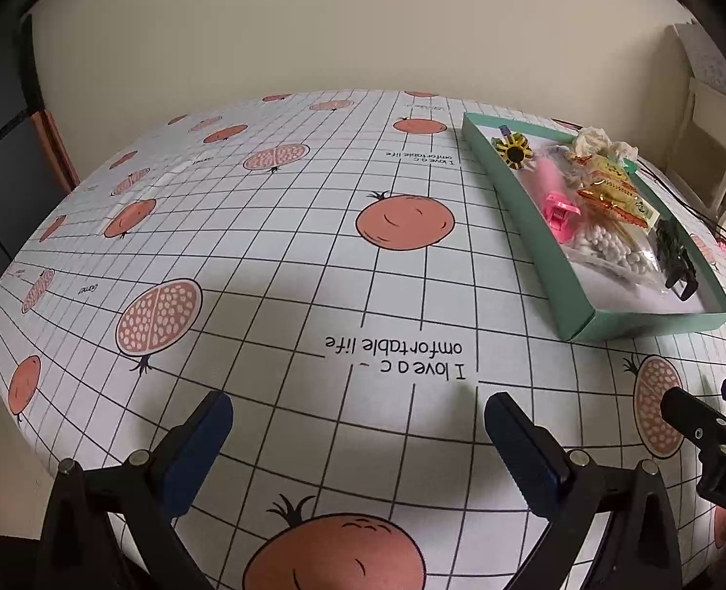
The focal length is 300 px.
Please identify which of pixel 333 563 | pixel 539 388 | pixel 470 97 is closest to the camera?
pixel 333 563

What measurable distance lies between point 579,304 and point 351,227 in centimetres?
14.7

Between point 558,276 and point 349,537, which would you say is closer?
point 349,537

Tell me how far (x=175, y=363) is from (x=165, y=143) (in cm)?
50.3

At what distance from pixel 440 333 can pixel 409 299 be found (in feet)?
0.08

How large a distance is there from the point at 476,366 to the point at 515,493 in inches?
2.46

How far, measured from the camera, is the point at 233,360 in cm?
13.6

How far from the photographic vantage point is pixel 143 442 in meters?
0.10

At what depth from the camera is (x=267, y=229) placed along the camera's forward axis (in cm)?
20.1

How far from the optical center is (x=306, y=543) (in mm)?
83

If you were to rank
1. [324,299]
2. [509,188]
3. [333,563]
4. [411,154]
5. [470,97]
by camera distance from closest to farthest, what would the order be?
[333,563], [324,299], [509,188], [411,154], [470,97]

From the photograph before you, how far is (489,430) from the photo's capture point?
0.10 m

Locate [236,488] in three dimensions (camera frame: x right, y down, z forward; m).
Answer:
(-0.052, 0.079, 0.096)

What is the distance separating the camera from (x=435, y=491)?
0.10 meters

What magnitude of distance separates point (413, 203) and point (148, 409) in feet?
0.71

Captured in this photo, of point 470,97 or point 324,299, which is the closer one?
point 324,299

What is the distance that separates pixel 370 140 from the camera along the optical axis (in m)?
0.30

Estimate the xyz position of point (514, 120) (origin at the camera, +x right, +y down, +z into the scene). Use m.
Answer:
(0.187, -0.216, 0.286)

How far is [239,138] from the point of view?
34.5 cm

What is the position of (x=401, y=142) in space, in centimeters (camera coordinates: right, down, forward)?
(4.3, -16.7, 29.4)

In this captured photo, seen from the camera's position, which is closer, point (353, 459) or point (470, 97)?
point (353, 459)

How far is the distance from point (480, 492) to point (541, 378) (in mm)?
62

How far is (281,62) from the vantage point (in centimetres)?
45.3
